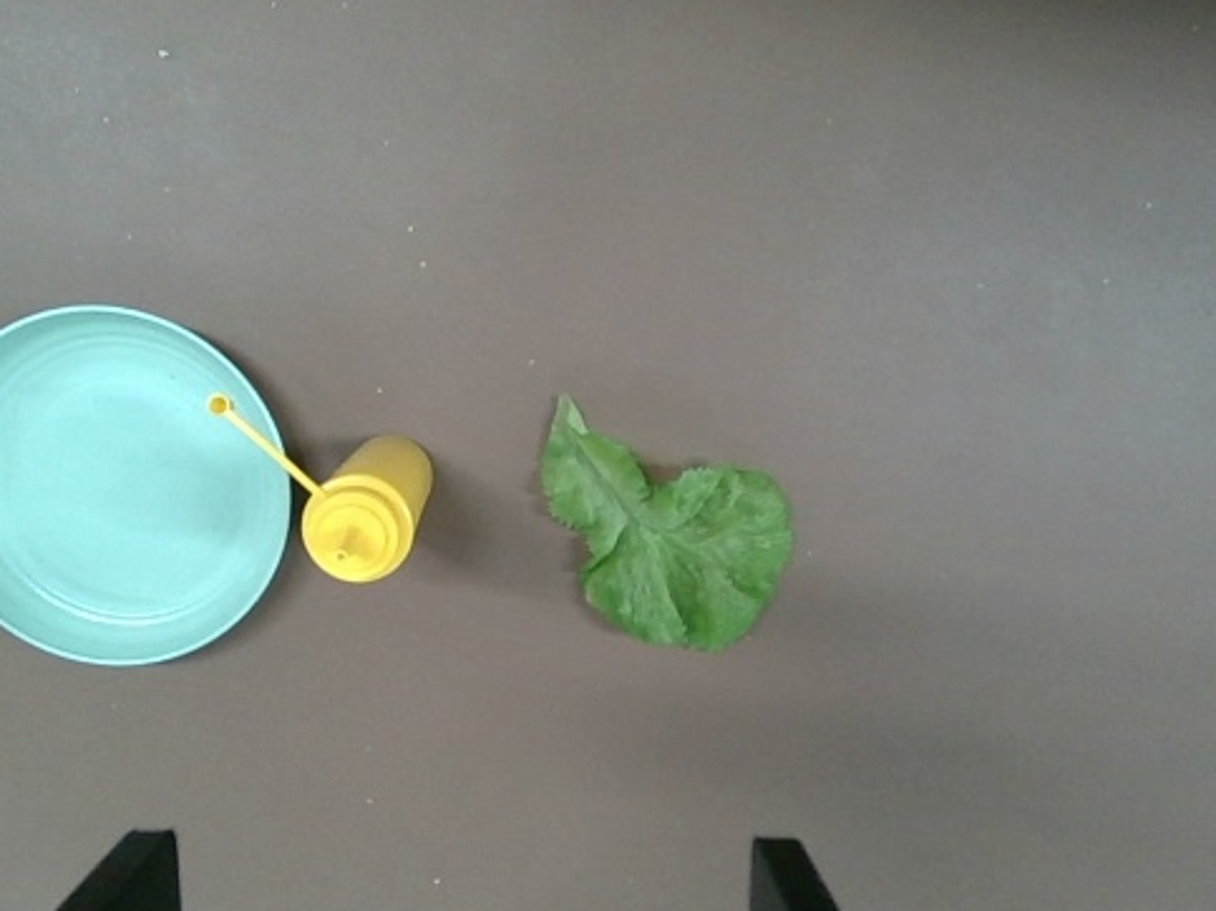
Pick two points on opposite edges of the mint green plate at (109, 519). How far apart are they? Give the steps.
Actual size: about 19.7 cm
Edges: (105, 308), (105, 663)
Size in the image = 663 - 308 = 355 px
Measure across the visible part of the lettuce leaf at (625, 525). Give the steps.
Actual size: about 14.3 cm
Edges: (544, 494), (774, 584)
Size in the image = sqrt((774 - 544)^2 + (584 - 494)^2) = 247 px
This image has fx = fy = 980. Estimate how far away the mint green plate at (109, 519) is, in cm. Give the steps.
Distance from the camera = focal length * actual size / size in the image = 980 * 19.7 / 355 = 54.4 cm
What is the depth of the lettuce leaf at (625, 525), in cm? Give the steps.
Distance from the camera = focal length * actual size / size in the image = 980 * 14.3 / 247 = 56.7 cm
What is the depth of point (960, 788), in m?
0.603
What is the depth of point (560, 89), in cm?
51.9
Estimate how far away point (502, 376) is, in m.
0.548
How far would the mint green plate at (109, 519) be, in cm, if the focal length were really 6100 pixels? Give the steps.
Distance from the camera = focal length * actual size / size in the image = 6100 * 19.7 / 355 = 338.5 cm
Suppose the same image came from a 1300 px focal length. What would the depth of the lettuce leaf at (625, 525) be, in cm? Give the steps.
Distance from the camera = focal length * actual size / size in the image = 1300 * 14.3 / 247 = 75.3 cm
